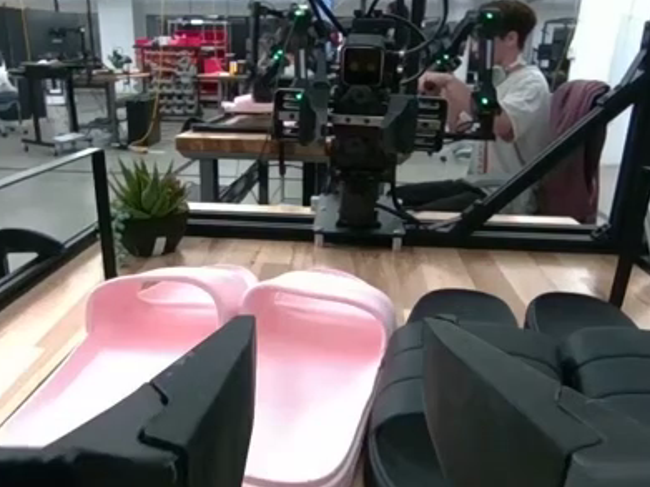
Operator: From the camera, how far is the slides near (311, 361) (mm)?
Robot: The slides near (311, 361) sits about 335 millimetres away.
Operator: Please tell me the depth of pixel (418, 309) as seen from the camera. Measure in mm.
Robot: Roughly 403 millimetres.
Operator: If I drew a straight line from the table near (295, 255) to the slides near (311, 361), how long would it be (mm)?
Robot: My estimate is 397 millimetres.
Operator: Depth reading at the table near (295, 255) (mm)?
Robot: 726 millimetres.
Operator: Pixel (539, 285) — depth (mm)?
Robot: 656 millimetres.
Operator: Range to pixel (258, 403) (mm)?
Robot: Around 299 millimetres.
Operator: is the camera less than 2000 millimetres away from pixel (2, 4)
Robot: no
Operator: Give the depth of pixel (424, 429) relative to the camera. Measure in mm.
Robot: I'd say 260 millimetres.
